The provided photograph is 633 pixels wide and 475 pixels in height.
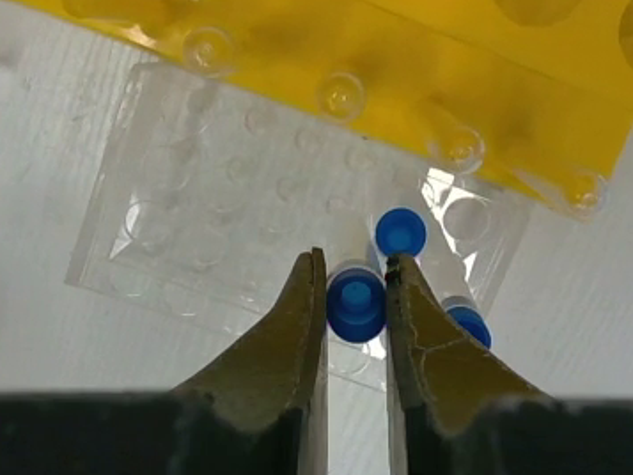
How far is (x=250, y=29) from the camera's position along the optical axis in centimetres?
22.7

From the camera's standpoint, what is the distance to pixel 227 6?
0.226 m

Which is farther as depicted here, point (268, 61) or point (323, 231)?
point (323, 231)

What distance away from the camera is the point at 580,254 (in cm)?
25.6

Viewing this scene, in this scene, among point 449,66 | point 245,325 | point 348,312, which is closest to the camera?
point 348,312

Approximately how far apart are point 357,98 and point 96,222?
0.136 m

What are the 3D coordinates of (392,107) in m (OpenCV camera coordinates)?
(0.026, -0.045, 0.233)

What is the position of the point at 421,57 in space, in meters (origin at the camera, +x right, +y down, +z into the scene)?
(0.035, -0.061, 0.228)

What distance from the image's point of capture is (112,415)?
35 mm

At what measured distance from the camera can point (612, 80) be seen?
0.151 meters

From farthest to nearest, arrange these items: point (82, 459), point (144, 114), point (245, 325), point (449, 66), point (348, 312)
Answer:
point (245, 325) > point (144, 114) > point (449, 66) > point (348, 312) > point (82, 459)

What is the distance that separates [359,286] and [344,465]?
17.1cm

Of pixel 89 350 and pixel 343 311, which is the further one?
pixel 89 350

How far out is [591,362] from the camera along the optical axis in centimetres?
26.7

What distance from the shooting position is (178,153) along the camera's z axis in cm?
25.1

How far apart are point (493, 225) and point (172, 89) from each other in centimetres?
12.6

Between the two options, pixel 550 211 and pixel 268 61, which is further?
pixel 550 211

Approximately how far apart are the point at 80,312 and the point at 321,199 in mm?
101

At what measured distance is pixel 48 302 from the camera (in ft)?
0.885

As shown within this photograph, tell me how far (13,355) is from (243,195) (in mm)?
110

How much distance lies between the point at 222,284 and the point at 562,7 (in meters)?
0.161

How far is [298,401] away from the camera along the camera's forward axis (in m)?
0.075

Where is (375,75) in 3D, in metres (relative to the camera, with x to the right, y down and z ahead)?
(0.020, -0.055, 0.230)
